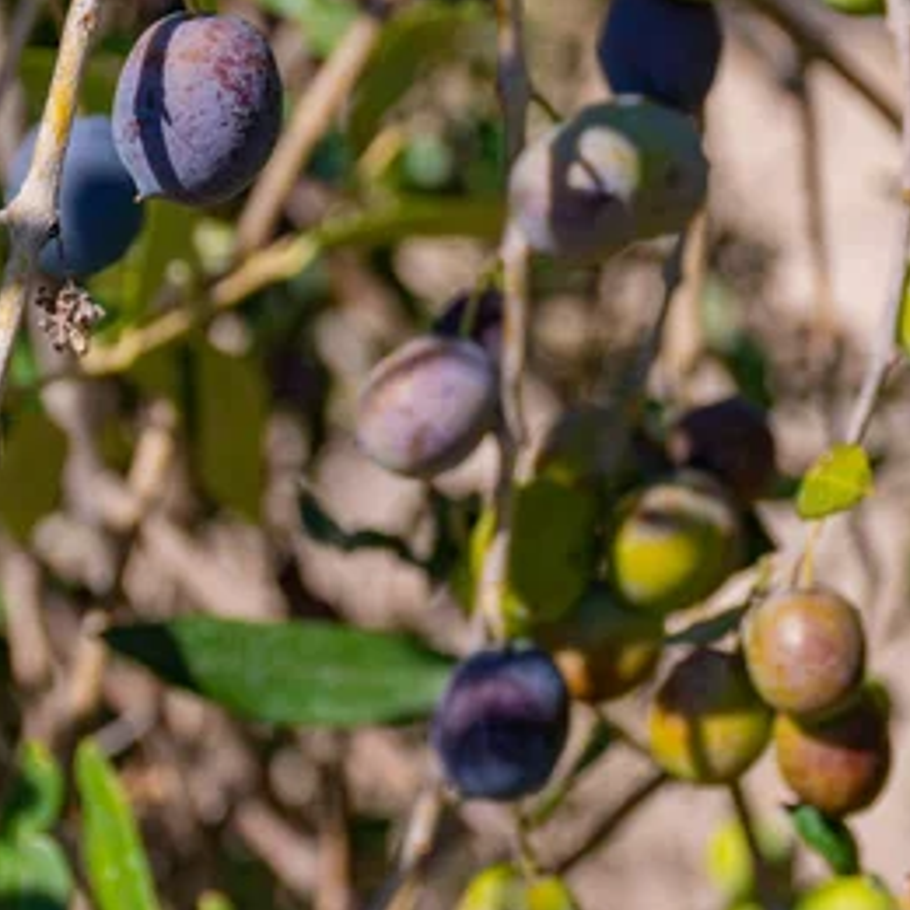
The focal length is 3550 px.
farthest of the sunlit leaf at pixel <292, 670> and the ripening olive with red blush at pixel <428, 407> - The sunlit leaf.
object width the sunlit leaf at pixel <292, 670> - 0.014 m.
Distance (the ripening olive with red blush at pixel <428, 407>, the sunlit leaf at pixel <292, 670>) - 0.076 m.
